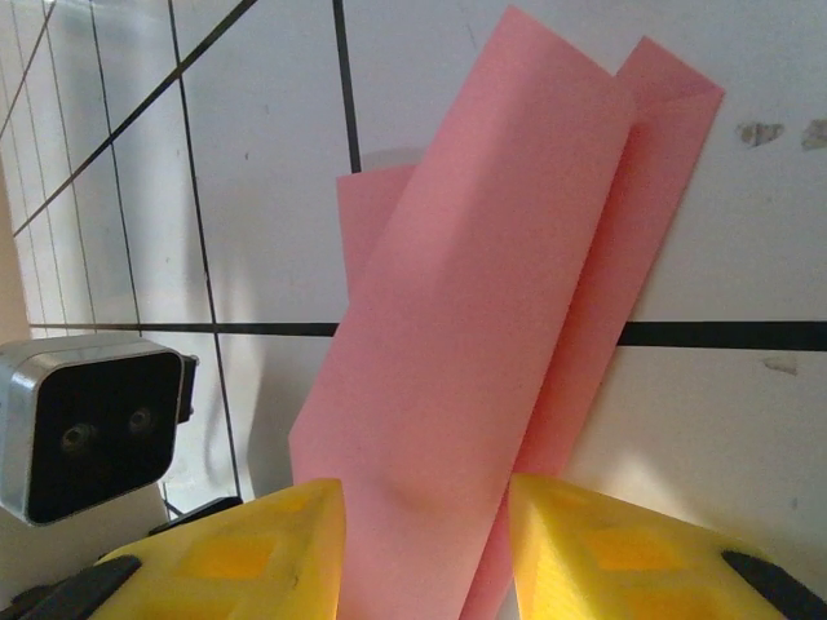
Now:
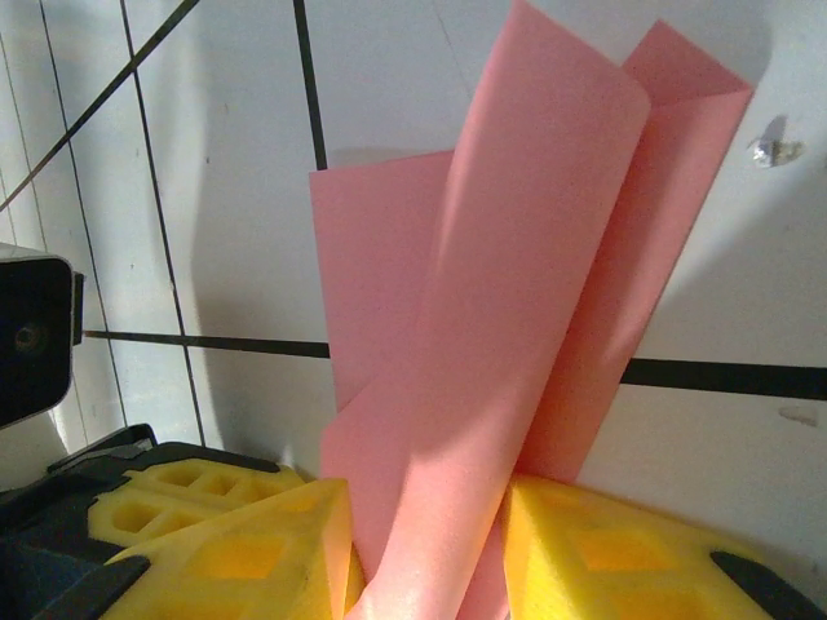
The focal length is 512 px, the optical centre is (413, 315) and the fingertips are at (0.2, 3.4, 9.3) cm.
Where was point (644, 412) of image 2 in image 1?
[639, 372]
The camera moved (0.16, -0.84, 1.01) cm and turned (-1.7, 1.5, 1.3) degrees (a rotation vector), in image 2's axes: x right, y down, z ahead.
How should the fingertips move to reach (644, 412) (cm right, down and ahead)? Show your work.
In image 1: (639, 372)
Lens distortion: small
Corrected for the turn = (639, 372) rotated by (1.7, -1.5, -1.3) degrees = (624, 351)
Parallax in y = 351 - 412 = -61 px
Pixels from centre = 351 - 315 = 36 px
Depth = (focal length × move down - pixels from centre × move ahead) / parallax = (512 × (-0.84) - 36 × 1.01) / (-61) = (-430.08 - 36.36) / (-61) = -466.44 / (-61) = 7.6 cm
Right of the camera = (x - centre x) × depth / focal length = (644 - 413) × 7.6 / 512 = 3.4 cm
Down from the camera = (y - centre y) × depth / focal length = (412 - 315) × 7.6 / 512 = 1.4 cm
Offset = (right, down, depth) - fingertips = (3.4, 1.4, 7.6) - (0.2, 3.4, 9.3) = (3.2, -2.0, -1.7) cm
Between the fingers? no
